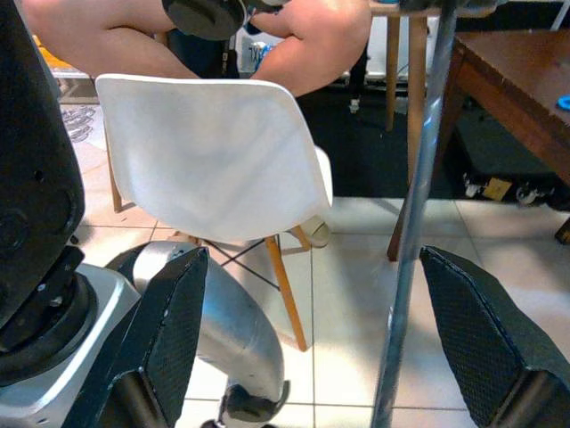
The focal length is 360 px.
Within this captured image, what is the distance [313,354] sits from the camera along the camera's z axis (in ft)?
2.962

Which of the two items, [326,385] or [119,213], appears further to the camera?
[119,213]

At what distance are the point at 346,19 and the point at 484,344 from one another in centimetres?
66.1

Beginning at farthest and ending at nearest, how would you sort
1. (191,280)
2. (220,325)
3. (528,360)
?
(220,325) > (191,280) > (528,360)

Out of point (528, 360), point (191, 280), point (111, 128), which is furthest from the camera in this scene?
point (111, 128)

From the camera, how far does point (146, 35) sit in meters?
0.745

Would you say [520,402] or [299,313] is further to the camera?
[299,313]

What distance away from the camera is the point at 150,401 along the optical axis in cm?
6.8

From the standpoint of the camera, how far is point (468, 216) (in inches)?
47.91

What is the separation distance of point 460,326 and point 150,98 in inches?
19.30

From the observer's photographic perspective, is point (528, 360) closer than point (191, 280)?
Yes

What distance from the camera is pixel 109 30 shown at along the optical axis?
69.9 centimetres

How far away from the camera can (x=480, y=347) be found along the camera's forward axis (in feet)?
0.255

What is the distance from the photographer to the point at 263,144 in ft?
1.731

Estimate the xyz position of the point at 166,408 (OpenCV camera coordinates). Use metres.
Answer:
(-0.025, 0.042, 0.075)

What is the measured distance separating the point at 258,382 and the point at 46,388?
12.33 inches

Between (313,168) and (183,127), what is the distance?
0.676 feet

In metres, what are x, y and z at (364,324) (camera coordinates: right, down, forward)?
(0.212, 0.304, 0.956)

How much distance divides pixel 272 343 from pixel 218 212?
0.268 metres

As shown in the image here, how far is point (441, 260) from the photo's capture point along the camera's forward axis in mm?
101

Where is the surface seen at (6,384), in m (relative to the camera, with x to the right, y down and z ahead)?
(-0.159, 0.099, 0.203)

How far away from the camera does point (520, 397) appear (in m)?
0.068

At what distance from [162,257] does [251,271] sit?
740 mm
